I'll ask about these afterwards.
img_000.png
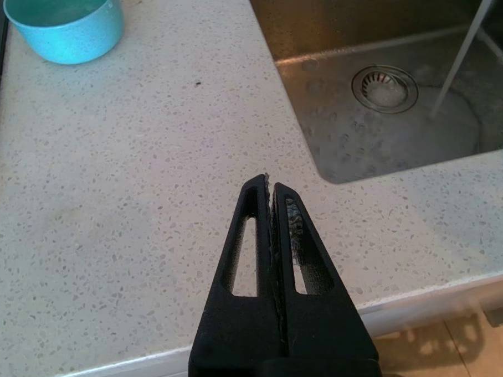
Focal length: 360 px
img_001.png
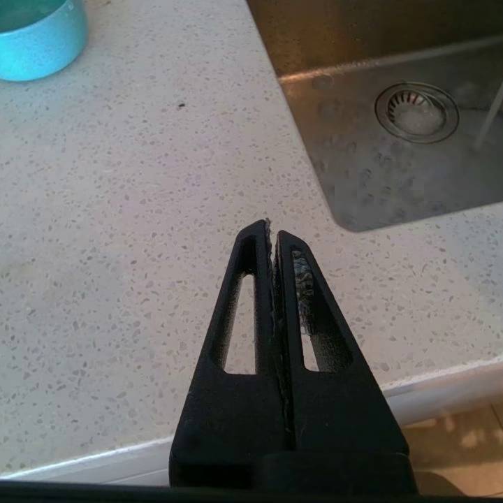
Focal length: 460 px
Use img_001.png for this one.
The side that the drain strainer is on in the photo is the right.
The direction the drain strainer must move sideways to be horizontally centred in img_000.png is left.
